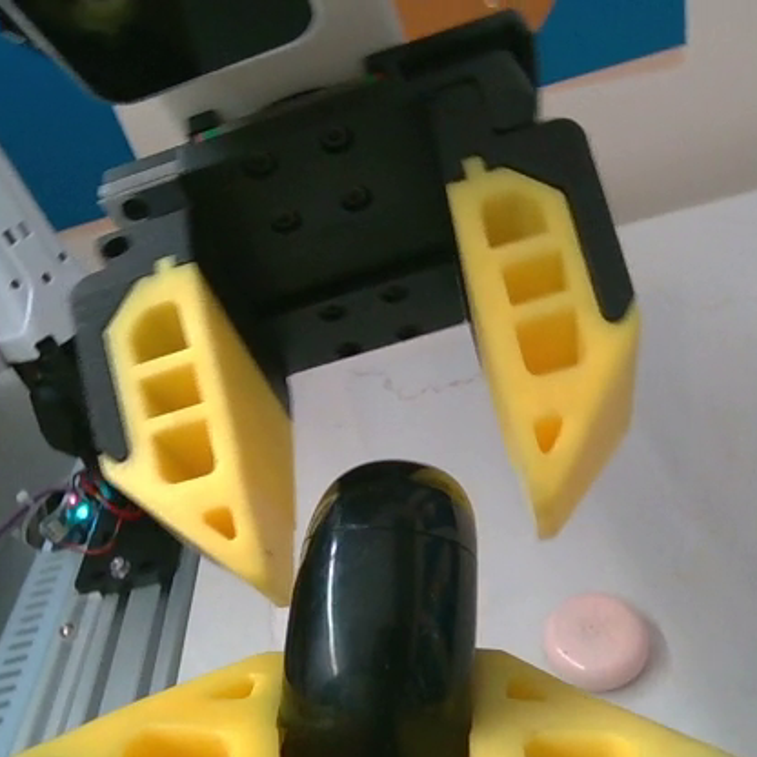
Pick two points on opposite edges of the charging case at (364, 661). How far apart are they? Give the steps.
Real size ≈ 1.9 cm
Endpoints: (284, 657), (471, 668)
Apparent size = sqrt((471 - 284)^2 + (668 - 657)^2) = 187 px
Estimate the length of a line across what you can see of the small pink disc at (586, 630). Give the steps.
Real size ≈ 4.8 cm
Endpoints: (560, 604), (635, 680)
Apparent size = sqrt((635 - 560)^2 + (680 - 604)^2) = 107 px
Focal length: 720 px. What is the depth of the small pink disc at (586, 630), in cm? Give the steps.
Depth = focal length * real size / apparent size = 720 * 4.8 / 107 = 32.3 cm
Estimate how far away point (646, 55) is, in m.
0.67
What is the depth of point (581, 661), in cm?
32.7
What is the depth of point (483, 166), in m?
0.13
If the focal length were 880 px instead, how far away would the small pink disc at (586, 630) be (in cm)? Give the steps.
Depth = focal length * real size / apparent size = 880 * 4.8 / 107 = 39.5 cm
